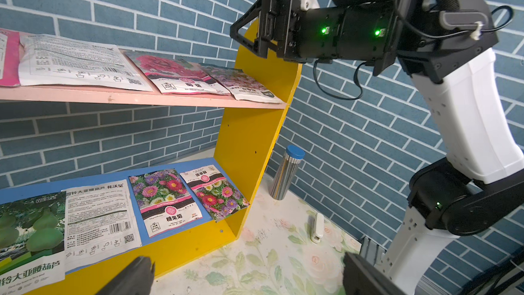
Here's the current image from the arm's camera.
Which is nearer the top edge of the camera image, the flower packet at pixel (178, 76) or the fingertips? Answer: The flower packet at pixel (178, 76)
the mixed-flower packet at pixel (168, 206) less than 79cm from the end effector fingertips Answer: Yep
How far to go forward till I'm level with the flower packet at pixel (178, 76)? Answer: Roughly 269mm
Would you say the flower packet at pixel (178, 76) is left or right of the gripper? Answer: Left
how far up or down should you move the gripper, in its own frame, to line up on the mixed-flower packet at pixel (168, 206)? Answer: 226mm down
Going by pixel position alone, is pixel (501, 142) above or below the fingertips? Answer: Above
